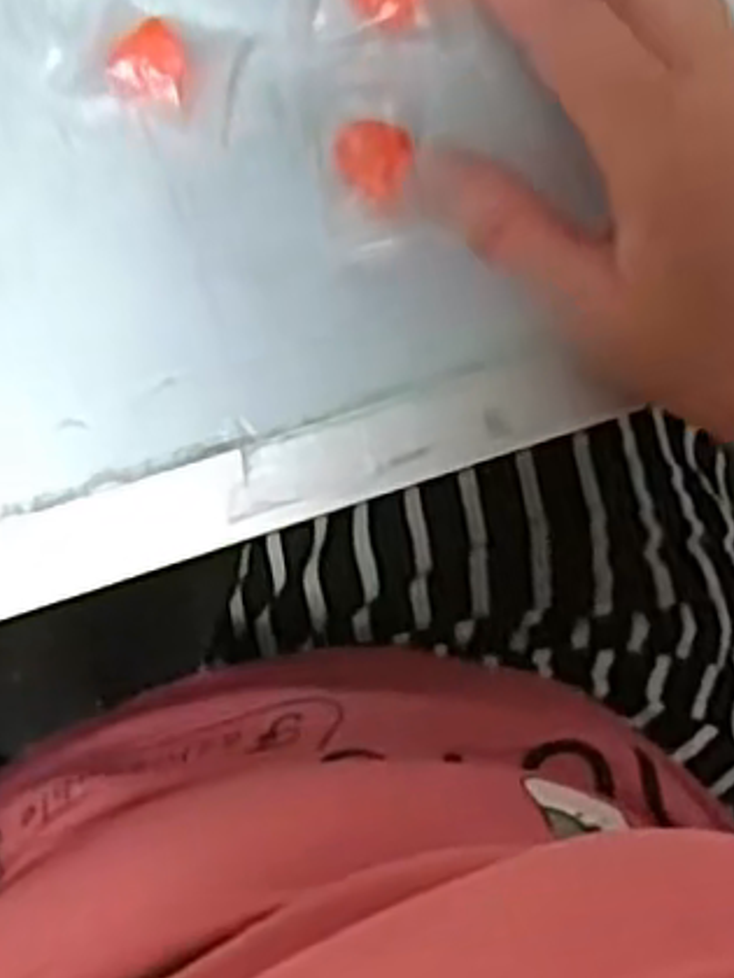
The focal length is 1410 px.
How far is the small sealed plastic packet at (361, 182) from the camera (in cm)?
37.7
